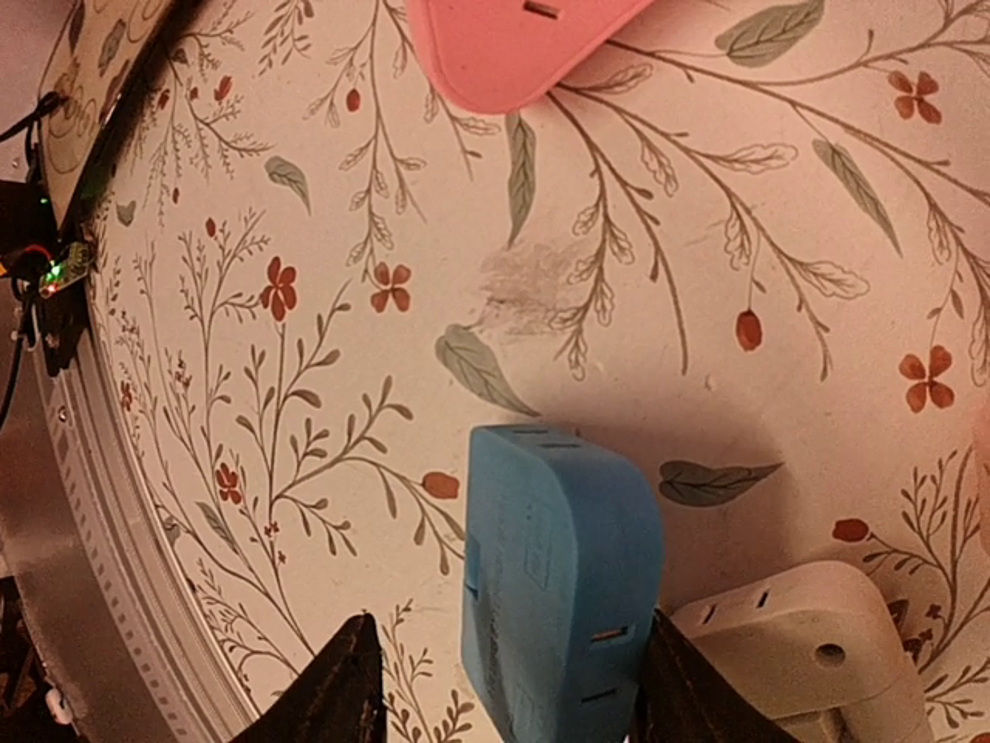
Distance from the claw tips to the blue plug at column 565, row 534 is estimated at 1.3 inches.
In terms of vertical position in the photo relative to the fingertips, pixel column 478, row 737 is further down.
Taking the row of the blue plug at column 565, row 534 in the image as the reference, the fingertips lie below it.
